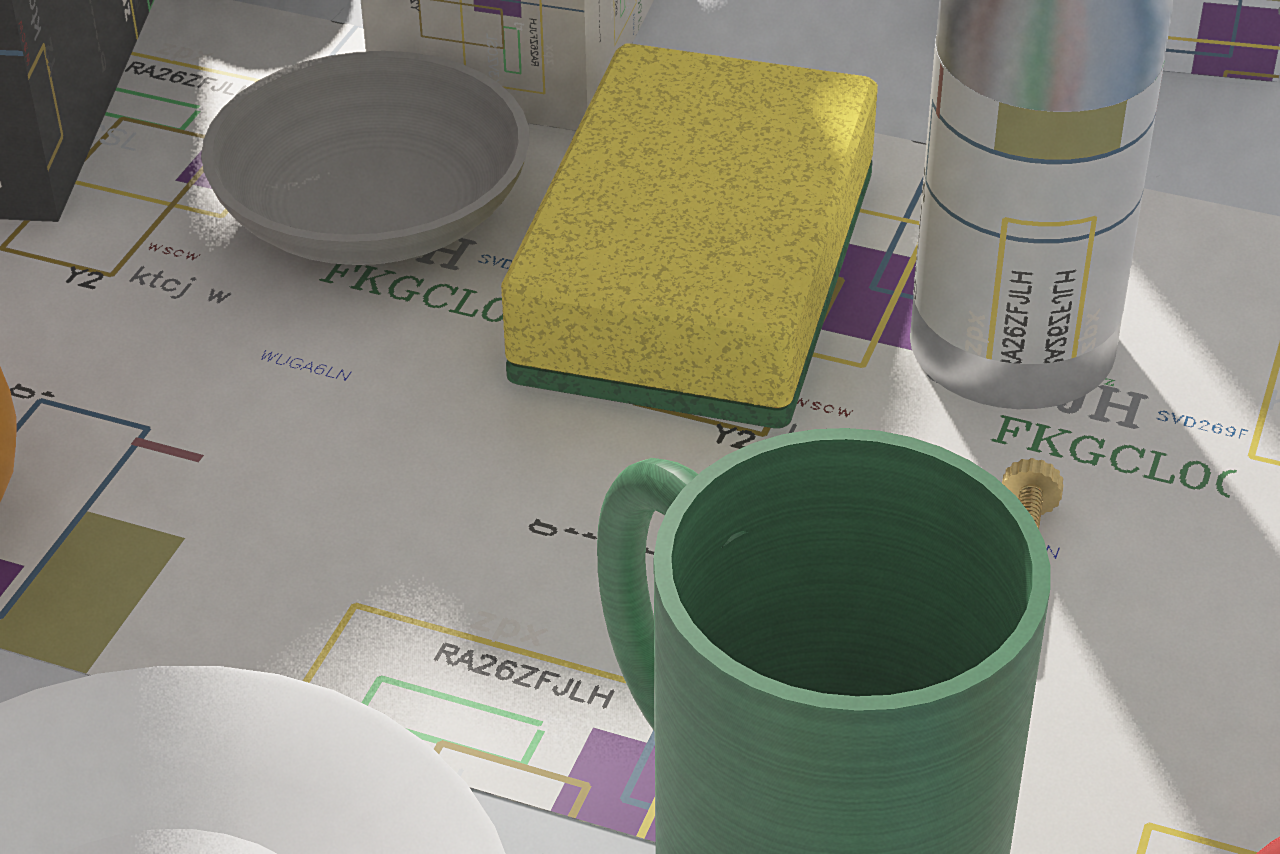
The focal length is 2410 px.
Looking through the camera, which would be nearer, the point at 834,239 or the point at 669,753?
the point at 669,753

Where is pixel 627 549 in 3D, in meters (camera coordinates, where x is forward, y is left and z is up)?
(0.474, 0.002, -0.024)

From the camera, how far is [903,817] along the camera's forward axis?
0.405 metres

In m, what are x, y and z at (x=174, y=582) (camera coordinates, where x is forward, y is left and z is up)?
(0.562, 0.109, -0.036)

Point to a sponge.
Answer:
[692,236]

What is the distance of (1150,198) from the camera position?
0.669 m

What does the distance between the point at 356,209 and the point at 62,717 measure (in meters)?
0.199

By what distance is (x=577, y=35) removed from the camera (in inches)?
26.47

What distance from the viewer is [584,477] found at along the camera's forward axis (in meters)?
0.587

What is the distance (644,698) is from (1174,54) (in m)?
0.316

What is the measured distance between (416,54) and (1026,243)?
202 millimetres

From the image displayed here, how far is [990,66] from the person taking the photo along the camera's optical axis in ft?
1.782

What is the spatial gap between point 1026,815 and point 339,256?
0.235m

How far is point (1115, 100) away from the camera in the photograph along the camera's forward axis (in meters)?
0.545

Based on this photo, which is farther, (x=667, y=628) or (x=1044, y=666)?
(x=1044, y=666)

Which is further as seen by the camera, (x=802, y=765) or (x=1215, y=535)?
(x=1215, y=535)

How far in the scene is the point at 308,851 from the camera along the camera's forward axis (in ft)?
1.628

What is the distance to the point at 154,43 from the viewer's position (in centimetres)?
73.1
